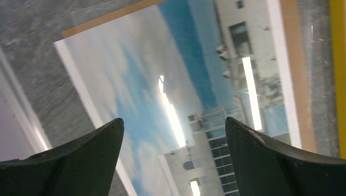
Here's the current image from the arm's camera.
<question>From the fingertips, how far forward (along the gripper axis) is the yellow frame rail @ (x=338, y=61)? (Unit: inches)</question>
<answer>4.3 inches</answer>
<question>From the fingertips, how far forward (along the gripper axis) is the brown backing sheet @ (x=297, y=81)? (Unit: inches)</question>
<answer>3.8 inches</answer>
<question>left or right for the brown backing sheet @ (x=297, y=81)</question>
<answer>right</answer>
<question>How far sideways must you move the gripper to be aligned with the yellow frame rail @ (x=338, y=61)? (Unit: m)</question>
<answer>right: 0.226 metres</answer>
